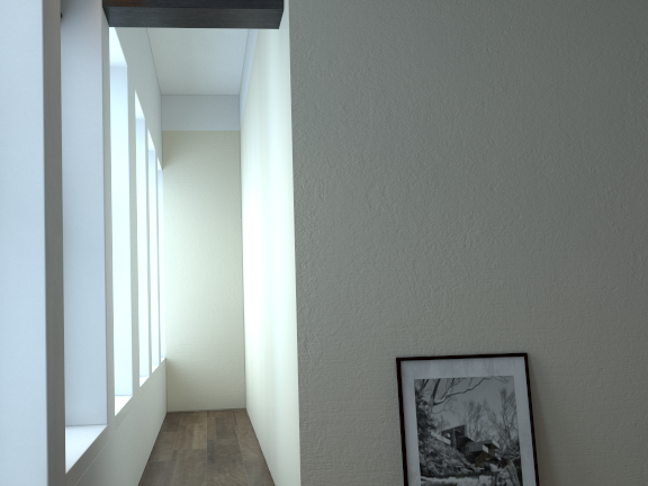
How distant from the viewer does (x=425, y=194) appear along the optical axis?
5.22m

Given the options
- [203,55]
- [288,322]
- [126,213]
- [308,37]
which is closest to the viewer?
[308,37]

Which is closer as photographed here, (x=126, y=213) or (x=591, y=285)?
(x=591, y=285)

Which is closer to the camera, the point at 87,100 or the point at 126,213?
the point at 87,100

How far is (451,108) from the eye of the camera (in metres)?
5.26

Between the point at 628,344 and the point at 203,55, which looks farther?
the point at 203,55

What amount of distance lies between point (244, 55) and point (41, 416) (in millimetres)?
7827

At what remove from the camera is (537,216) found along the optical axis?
5.28 m

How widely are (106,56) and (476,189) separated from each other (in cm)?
216

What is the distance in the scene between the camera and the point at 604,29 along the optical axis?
5.39 m

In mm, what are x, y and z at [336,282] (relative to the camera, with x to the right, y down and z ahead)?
(67, 206, 5136)

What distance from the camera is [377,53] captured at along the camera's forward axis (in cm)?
524

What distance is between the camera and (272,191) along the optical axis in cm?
671

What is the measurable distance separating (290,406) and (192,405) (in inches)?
277

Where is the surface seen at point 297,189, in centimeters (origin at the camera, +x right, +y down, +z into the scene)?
(-14, -28, 514)

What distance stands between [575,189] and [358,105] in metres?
1.25

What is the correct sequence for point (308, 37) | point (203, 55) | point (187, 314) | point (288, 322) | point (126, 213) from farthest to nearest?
point (187, 314) → point (203, 55) → point (126, 213) → point (288, 322) → point (308, 37)

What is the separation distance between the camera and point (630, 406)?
17.3ft

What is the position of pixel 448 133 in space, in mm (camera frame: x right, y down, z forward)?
(657, -579, 5255)

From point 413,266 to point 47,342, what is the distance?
2320mm

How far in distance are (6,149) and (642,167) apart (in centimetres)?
344

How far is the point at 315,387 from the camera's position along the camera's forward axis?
5.09m

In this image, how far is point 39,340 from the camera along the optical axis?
3.32 metres
